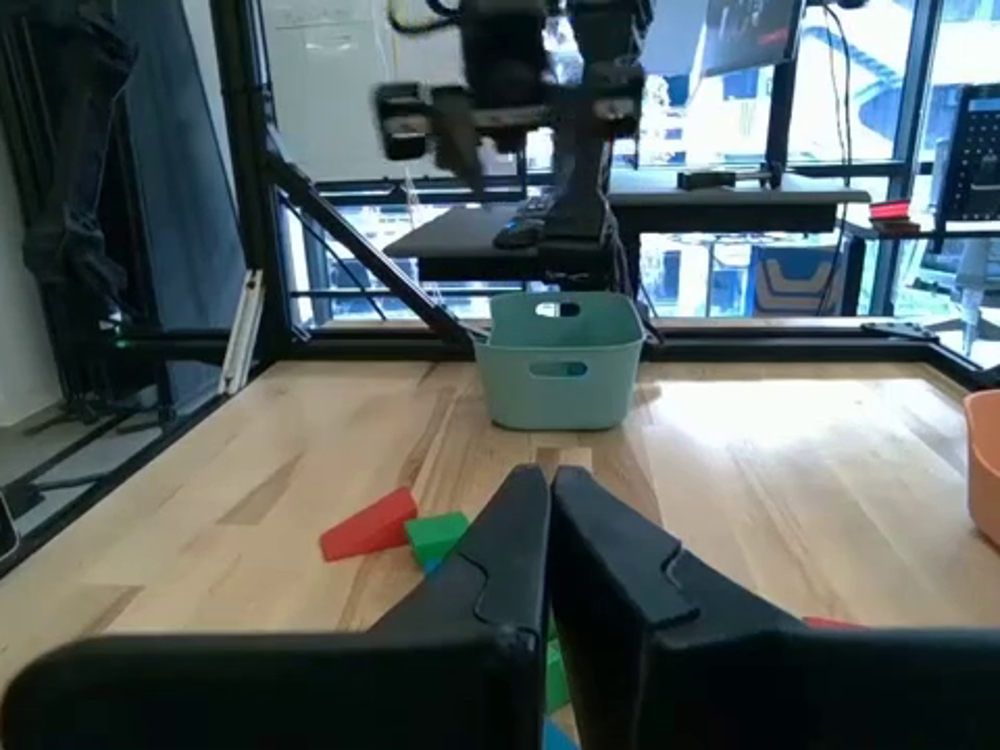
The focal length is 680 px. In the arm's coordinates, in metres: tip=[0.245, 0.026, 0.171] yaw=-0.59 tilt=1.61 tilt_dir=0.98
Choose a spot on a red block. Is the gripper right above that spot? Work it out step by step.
Red block: at (371, 532)
Spot straight below the gripper: below the picture
Offset right in the picture ≈ -0.087 m
Offset up in the picture ≈ 0.275 m
Picture right, in the arm's axes = (cos(yaw), sin(yaw)) = (cos(-0.59), sin(-0.59)) = (0.831, -0.556)
Picture up, in the arm's axes = (-sin(yaw), cos(yaw)) = (0.556, 0.831)
Move = offset right × picture right + offset up × picture up = -0.087 × (0.831, -0.556) + 0.275 × (0.556, 0.831) = (0.081, 0.277) m
Target = tip + move = (0.245, 0.026) + (0.081, 0.277) = (0.326, 0.303) m
Length of the move = √(0.081² + 0.277²) = 0.289 m
Lined up (within 0.02 m)? 0.289 ≥ 0.02, so no
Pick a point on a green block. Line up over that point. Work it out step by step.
Green block: at (436, 532)
Spot straight below the gripper: below the picture
Offset right in the picture ≈ -0.045 m
Offset up in the picture ≈ 0.261 m
Picture right, in the arm's axes = (cos(yaw), sin(yaw)) = (cos(-0.59), sin(-0.59)) = (0.831, -0.556)
Picture up, in the arm's axes = (-sin(yaw), cos(yaw)) = (0.556, 0.831)
Move = offset right × picture right + offset up × picture up = -0.045 × (0.831, -0.556) + 0.261 × (0.556, 0.831) = (0.108, 0.242) m
Target = tip + move = (0.245, 0.026) + (0.108, 0.242) = (0.353, 0.268) m
Length of the move = √(0.108² + 0.242²) = 0.265 m
Lined up before the move (within 0.02 m)? 0.265 ≥ 0.02, so no
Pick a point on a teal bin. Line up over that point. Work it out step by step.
Teal bin: at (561, 355)
Spot straight below the gripper: below the picture
Offset right in the picture ≈ 0.046 m
Offset up in the picture ≈ 0.431 m
Picture right, in the arm's axes = (cos(yaw), sin(yaw)) = (cos(-0.59), sin(-0.59)) = (0.831, -0.556)
Picture up, in the arm's axes = (-sin(yaw), cos(yaw)) = (0.556, 0.831)
Move = offset right × picture right + offset up × picture up = 0.046 × (0.831, -0.556) + 0.431 × (0.556, 0.831) = (0.278, 0.333) m
Target = tip + move = (0.245, 0.026) + (0.278, 0.333) = (0.523, 0.359) m
Length of the move = √(0.278² + 0.333²) = 0.434 m
Lined up before the move (within 0.02 m)? 0.434 ≥ 0.02, so no
